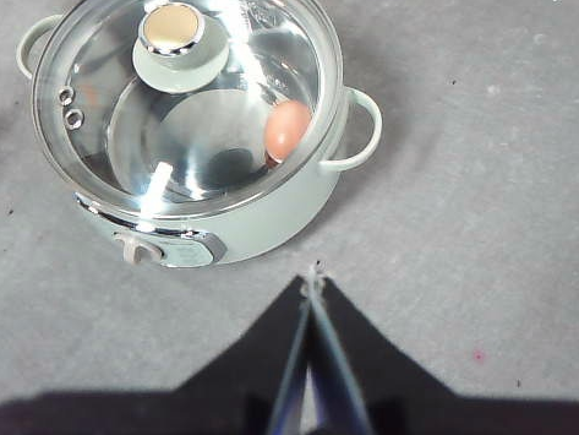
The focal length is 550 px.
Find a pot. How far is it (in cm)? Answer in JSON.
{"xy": [194, 109], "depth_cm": 55.0}
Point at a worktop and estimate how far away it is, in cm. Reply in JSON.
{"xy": [503, 135], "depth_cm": 54.6}
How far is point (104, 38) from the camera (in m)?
0.458
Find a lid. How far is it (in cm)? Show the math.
Position in the image: (189, 72)
Opposite edges: (35, 101), (341, 70)
Size in pixels = √((341 − 35)² + (101 − 70)²) = 308 px
Real size ≈ 23.4 cm
Distance from the camera = focal length × real size / size in pixels = 550 × 23.4 / 308 = 41.8 cm
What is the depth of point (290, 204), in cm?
42.4
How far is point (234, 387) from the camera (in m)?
0.079
